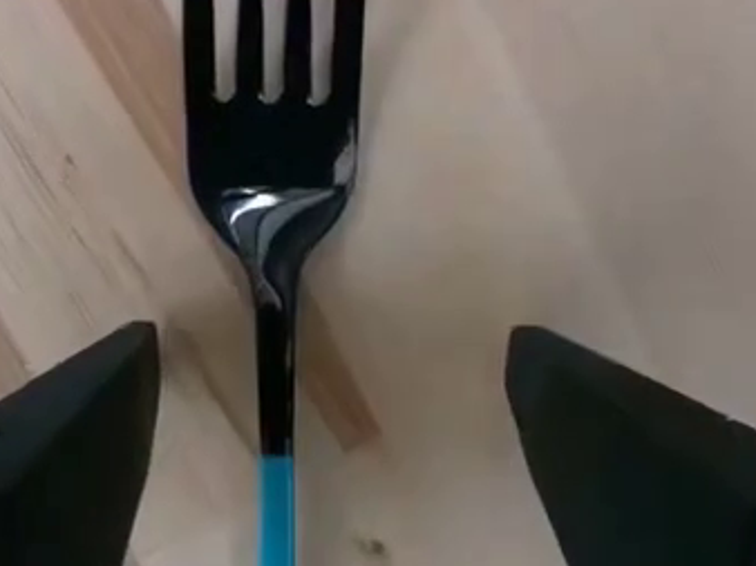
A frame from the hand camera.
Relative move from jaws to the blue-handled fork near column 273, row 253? Left 1.1 cm / up 1.6 cm / forward 0.6 cm.
